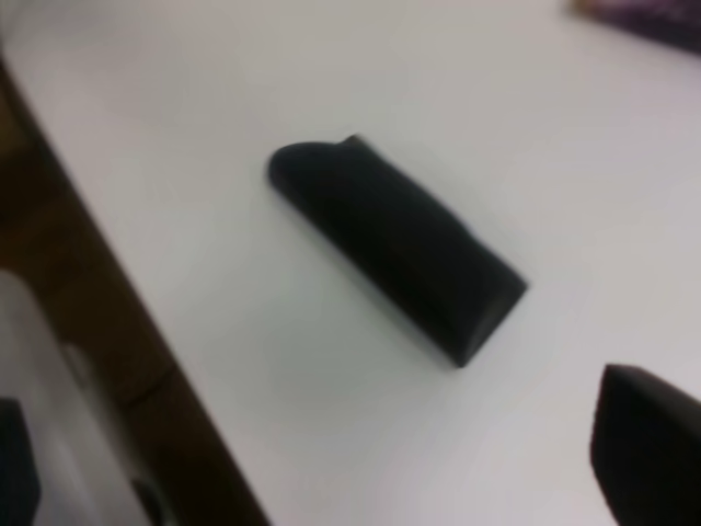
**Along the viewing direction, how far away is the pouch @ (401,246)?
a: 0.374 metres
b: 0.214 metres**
a: 0.374 metres

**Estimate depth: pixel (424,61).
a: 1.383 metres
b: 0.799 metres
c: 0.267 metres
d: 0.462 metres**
d: 0.462 metres

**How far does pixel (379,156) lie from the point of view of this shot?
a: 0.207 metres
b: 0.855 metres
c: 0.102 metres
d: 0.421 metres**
d: 0.421 metres

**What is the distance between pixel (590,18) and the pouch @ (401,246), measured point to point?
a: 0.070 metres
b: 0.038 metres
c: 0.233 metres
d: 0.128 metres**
c: 0.233 metres

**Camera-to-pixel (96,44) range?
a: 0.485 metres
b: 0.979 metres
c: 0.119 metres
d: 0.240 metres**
a: 0.485 metres

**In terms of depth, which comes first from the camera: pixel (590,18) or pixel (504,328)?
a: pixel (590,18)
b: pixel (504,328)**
b: pixel (504,328)

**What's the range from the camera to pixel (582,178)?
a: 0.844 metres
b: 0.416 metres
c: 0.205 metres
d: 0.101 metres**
b: 0.416 metres

